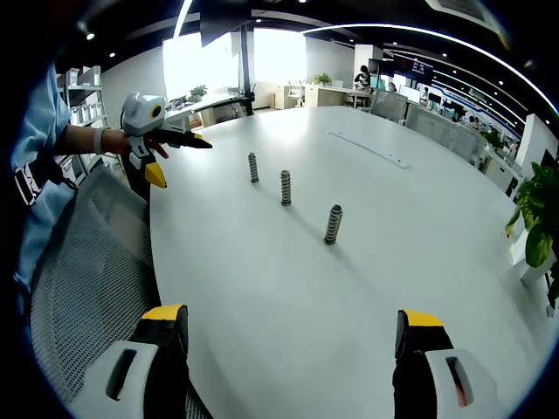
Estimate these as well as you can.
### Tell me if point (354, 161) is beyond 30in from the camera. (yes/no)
No.

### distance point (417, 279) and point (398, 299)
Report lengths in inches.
1.8in.

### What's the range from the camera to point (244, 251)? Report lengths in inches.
9.3in.

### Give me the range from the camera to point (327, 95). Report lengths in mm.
2996mm.

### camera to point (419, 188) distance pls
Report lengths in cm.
34.2cm.

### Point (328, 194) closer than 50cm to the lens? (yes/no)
Yes.

